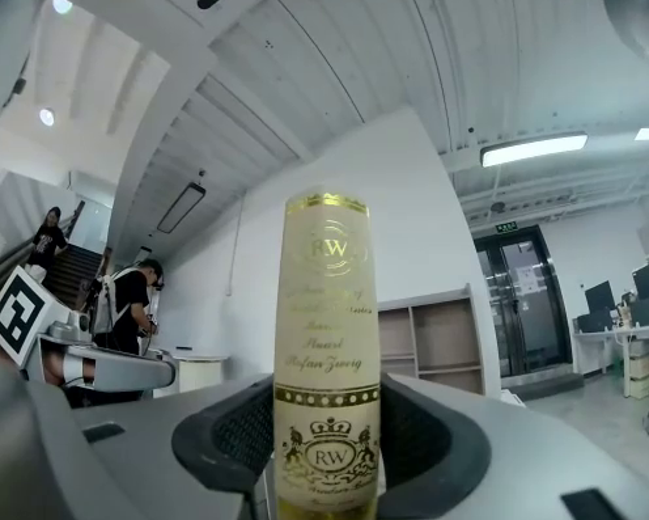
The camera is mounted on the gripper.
i need the depth for the spot at [342, 252]
Answer:
Approx. 0.092 metres.
Report the depth value at the spot at [487, 252].
Answer:
Approx. 2.633 metres.
Please compare the spot at [227, 341] and the spot at [330, 239] and say which is nearer to the camera.
Answer:
The spot at [330, 239].
